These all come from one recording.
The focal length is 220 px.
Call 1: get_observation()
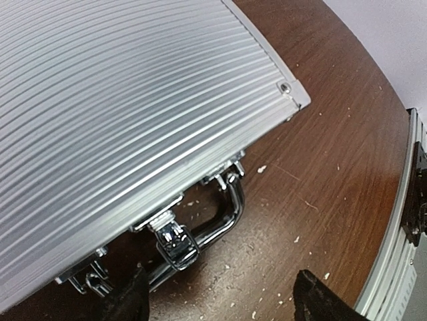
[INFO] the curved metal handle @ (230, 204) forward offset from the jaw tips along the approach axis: 0.05 metres
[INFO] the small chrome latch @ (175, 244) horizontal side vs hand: Left
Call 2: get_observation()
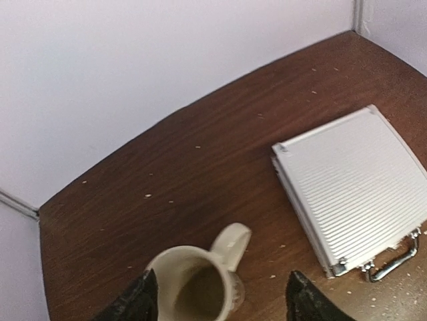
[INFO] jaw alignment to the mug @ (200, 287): 0.03 metres to the left and 0.20 metres down
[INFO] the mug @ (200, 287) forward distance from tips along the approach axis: 0.13 metres
